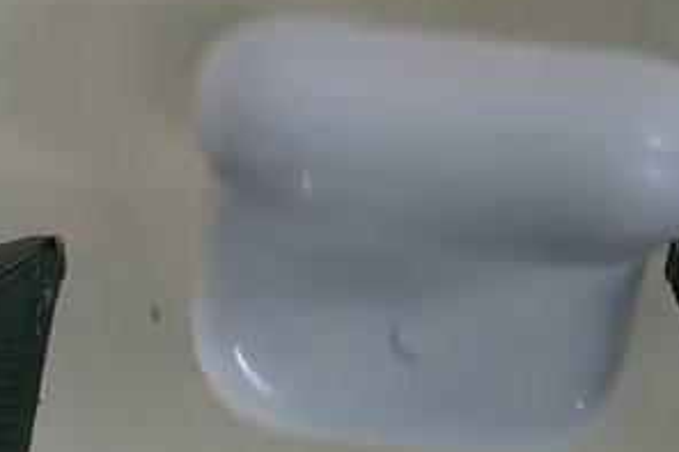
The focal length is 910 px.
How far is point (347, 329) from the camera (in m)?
0.100
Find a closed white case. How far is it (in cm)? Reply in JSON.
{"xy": [446, 235], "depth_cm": 9.4}
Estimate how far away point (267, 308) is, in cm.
10.1
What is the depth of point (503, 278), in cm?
9.2
